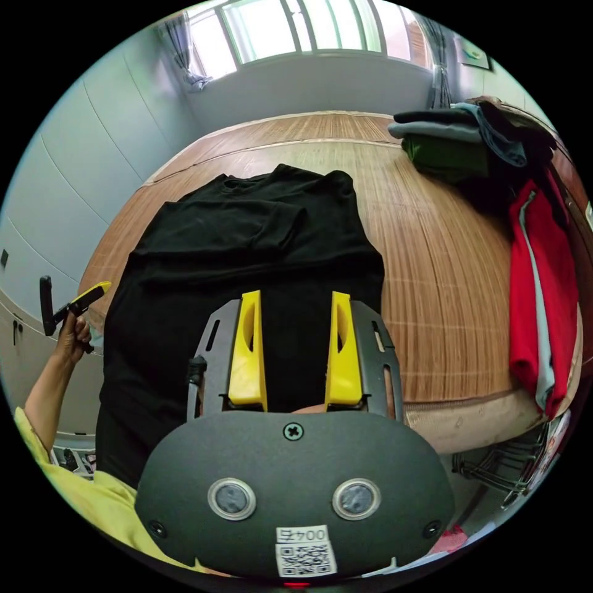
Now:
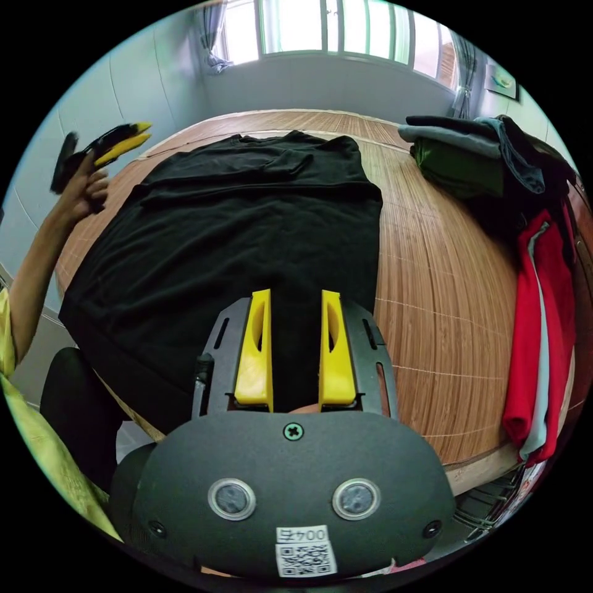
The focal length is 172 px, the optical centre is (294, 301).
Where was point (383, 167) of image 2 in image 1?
[381, 168]
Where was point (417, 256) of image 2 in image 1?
[418, 244]
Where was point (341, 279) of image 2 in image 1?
[366, 269]
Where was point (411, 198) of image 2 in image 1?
[408, 195]
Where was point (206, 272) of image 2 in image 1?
[265, 278]
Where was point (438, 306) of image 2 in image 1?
[439, 279]
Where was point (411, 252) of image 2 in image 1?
[413, 241]
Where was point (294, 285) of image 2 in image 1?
[334, 278]
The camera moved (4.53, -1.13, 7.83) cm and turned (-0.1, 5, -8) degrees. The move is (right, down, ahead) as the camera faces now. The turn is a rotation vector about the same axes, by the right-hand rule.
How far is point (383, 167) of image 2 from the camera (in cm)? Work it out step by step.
Same point in image 1: (381, 168)
Lens distortion: too large to triangulate
Depth by eye ≈ 34.2 cm
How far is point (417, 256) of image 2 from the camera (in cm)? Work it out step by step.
Same point in image 1: (418, 244)
Lens distortion: too large to triangulate
Depth by eye ≈ 21.5 cm
